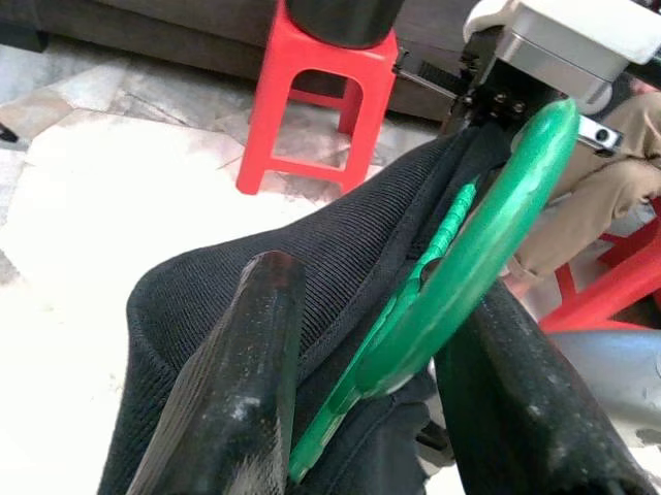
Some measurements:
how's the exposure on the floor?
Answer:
It's badly blown out, with a big patch of the floor washed to white on the left.
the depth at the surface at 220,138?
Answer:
1.131 m
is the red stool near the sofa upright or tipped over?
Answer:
It's upright, standing on its legs.
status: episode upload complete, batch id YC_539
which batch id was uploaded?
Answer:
YC_539
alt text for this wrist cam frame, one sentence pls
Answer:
A gripper's dark fingers around a shiny green hanger-like object with black ribbed fabric, with red plastic stools in the background.
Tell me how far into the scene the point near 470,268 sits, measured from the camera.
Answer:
0.063 m
